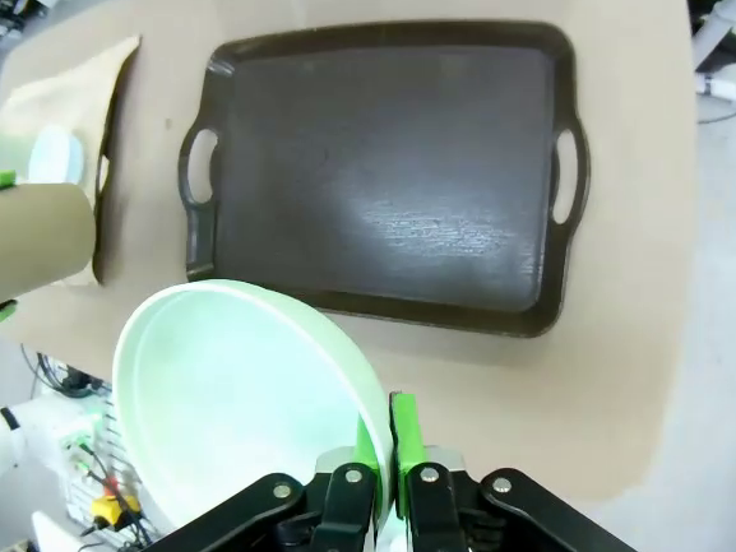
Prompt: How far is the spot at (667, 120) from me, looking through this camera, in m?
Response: Roughly 0.350 m

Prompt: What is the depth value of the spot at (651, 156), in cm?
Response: Roughly 35.9 cm

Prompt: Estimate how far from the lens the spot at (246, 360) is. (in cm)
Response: Roughly 16.0 cm

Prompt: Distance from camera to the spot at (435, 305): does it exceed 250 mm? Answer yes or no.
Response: Yes

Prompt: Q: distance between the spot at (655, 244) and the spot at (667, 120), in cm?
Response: Roughly 11.8 cm

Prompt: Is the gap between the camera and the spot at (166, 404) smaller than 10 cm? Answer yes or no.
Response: No

